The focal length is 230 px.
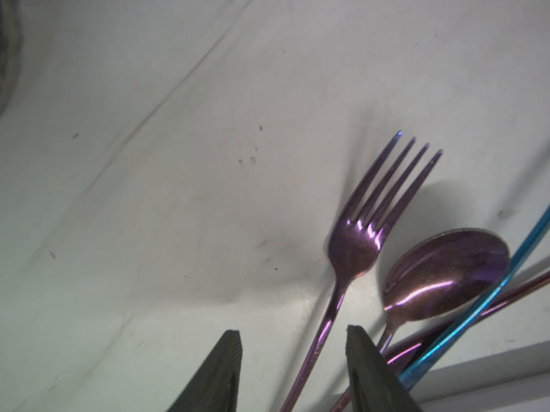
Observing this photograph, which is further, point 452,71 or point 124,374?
point 124,374

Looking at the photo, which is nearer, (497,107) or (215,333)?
(497,107)

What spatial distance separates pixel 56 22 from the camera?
0.266ft

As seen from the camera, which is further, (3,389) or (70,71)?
(3,389)

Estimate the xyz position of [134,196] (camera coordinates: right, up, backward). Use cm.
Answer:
(-5.9, 0.4, -9.7)

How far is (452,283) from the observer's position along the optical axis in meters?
0.099

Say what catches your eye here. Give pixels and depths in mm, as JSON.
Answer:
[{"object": "glossy purple metal fork", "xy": [364, 232], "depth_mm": 102}, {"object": "purple metal spoon", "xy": [447, 275], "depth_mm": 99}]

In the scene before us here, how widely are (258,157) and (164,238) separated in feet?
0.175

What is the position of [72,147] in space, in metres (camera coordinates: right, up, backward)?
(-0.080, 0.022, -0.092)

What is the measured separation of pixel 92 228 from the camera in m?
0.100

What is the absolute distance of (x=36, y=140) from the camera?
91mm

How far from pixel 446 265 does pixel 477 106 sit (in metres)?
0.061

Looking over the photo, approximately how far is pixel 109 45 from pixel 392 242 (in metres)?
0.133

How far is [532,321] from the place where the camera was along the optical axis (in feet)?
0.376

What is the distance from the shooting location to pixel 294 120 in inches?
3.56

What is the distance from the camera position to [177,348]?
4.59 inches

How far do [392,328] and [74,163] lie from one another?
0.156 meters

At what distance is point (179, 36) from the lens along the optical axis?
0.083 m
